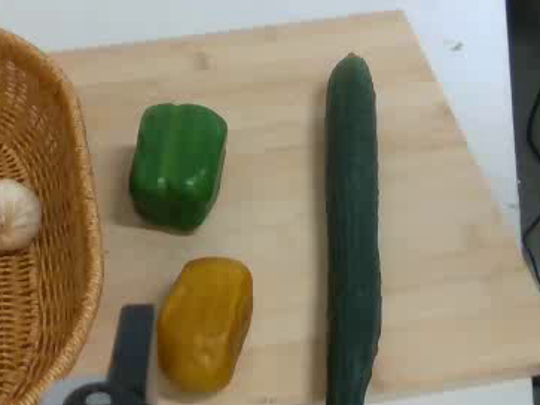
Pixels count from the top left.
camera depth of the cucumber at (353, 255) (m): 0.61
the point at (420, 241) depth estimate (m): 0.66
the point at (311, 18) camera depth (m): 0.81
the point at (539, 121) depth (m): 1.71
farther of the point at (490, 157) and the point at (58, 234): point at (490, 157)
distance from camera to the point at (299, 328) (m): 0.61
